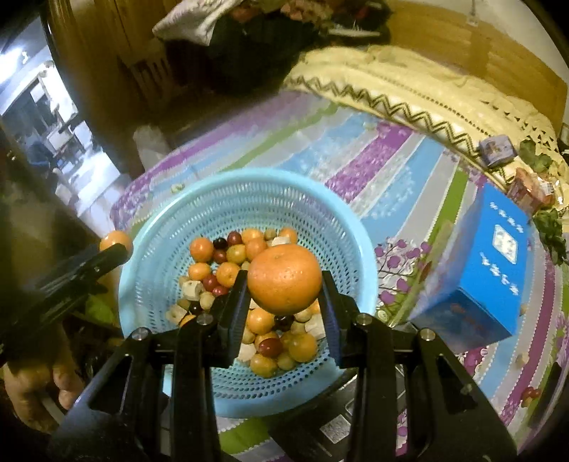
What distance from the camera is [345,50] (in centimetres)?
79.6

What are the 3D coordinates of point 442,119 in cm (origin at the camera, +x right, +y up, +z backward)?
(48.4, 31.9, -46.3)

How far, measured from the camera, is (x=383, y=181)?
0.436 meters

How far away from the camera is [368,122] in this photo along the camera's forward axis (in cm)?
57.9

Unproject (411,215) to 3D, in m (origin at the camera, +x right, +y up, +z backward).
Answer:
(0.258, 0.021, -0.375)

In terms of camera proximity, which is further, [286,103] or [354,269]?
[286,103]

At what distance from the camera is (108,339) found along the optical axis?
69.2 cm

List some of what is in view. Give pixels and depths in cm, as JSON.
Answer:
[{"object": "bed", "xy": [391, 167], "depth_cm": 45.7}, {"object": "basket", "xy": [171, 227], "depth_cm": 33.2}]

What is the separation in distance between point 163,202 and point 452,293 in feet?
1.821

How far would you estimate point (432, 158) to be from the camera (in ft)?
1.503

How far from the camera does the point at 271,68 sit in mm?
971

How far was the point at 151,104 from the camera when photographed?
1009 mm

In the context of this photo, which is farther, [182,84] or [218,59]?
[182,84]

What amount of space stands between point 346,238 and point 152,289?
297 mm

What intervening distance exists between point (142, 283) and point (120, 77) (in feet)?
4.160

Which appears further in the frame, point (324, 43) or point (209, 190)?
point (324, 43)

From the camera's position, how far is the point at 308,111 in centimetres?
63.4

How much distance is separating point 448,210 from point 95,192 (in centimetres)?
253.5
